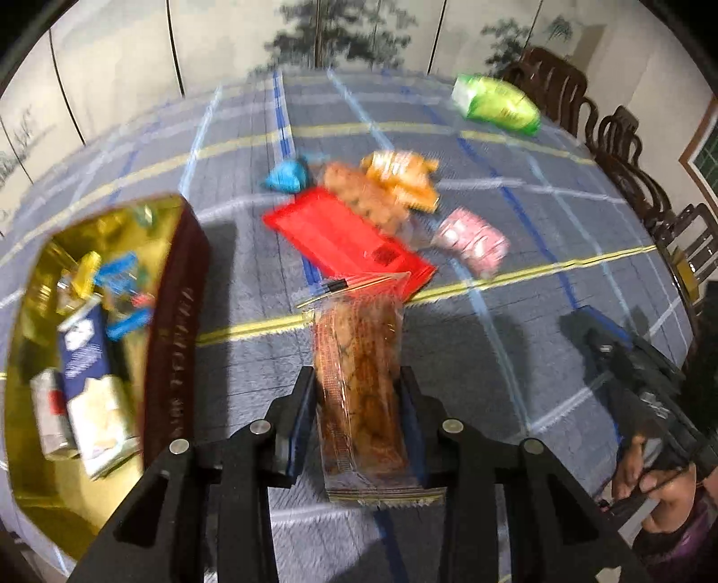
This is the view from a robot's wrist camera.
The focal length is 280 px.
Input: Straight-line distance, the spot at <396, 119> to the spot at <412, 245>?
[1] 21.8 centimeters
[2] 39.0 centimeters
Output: [1]
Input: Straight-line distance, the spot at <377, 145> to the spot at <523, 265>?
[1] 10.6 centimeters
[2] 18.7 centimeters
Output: [2]
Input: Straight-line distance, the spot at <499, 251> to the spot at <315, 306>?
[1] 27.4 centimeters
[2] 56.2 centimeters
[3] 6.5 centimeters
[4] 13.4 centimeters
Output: [4]
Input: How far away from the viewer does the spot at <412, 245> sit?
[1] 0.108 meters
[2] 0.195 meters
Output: [2]
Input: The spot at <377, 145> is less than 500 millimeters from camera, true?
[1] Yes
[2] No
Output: [1]
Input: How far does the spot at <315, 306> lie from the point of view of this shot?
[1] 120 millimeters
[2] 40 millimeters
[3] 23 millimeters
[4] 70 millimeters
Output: [1]
